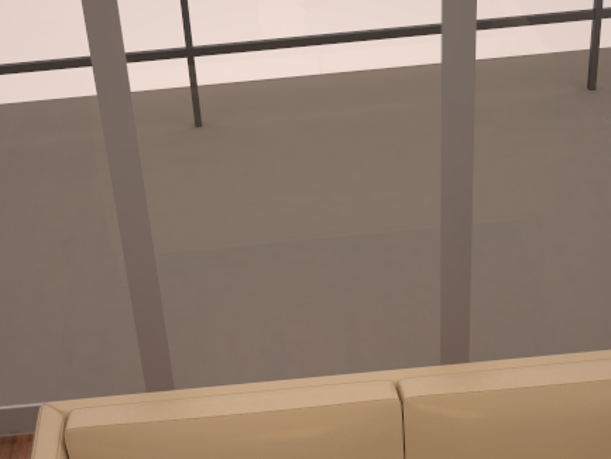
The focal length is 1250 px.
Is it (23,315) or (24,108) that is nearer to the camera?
(24,108)

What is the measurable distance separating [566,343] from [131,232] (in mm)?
1528

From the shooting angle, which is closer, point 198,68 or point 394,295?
point 198,68

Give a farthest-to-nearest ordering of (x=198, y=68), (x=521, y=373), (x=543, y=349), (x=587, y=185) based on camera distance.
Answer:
(x=543, y=349), (x=587, y=185), (x=198, y=68), (x=521, y=373)

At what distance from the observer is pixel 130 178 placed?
12.8ft

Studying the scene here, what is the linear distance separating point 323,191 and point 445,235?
0.42 metres

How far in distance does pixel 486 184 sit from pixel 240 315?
35.4 inches

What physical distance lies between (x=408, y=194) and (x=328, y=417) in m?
1.26

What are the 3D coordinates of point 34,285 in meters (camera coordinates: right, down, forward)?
(-0.88, 0.18, 4.05)

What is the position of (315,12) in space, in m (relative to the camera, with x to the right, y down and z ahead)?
(0.03, -0.61, 3.73)

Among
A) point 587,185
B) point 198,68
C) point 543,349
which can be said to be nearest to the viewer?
point 198,68

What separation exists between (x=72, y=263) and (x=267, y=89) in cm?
84

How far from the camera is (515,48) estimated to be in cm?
383

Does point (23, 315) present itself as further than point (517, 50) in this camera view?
Yes

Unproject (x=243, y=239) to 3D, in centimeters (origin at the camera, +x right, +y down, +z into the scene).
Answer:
(-20, 3, 403)

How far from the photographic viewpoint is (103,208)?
395 cm

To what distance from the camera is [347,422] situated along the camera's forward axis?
2903 mm

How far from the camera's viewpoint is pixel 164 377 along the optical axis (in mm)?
4236

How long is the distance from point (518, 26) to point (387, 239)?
76 cm

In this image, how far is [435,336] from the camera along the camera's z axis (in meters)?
4.25

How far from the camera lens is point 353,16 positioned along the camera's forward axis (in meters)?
3.75

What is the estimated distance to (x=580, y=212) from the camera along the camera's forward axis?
4082 millimetres

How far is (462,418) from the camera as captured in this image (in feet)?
9.56
